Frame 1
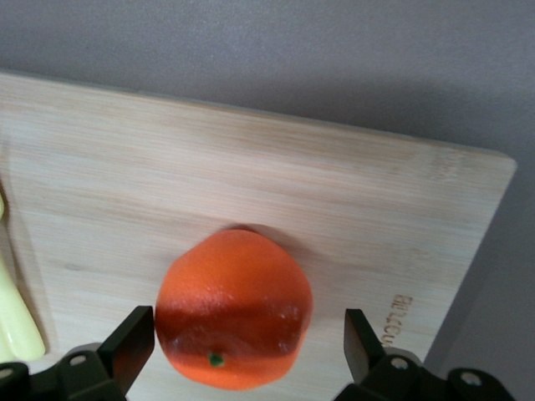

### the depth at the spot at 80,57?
16.0 cm.

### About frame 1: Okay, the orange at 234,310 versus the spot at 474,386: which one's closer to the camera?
The spot at 474,386.

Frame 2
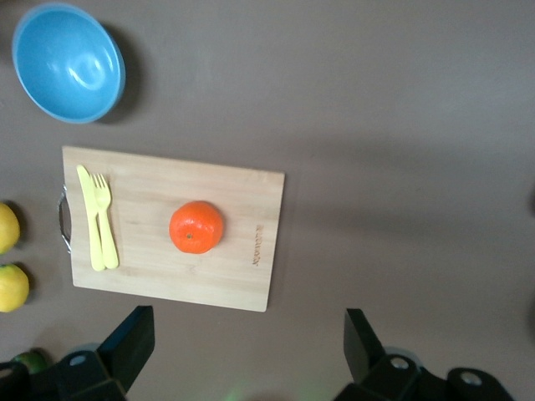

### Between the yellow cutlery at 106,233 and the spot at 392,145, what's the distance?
45.5 cm.

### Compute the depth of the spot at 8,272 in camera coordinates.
51.9 cm.

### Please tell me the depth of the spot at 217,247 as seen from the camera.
51.0 cm.

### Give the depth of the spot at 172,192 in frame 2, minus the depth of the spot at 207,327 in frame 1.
35.7 cm.

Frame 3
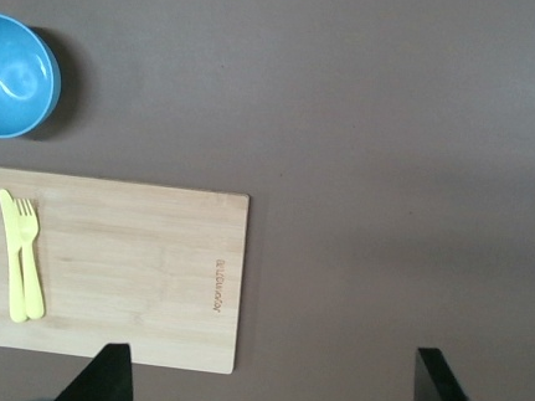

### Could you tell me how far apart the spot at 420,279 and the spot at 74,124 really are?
47.2 cm.

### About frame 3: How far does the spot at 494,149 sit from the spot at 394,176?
12.6 cm.

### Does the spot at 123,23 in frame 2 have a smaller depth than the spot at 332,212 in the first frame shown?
No.

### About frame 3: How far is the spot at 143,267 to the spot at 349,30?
38.4 cm.

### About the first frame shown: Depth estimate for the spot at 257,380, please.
14.0 cm.

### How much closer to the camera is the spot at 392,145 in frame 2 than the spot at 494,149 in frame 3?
9.8 cm.

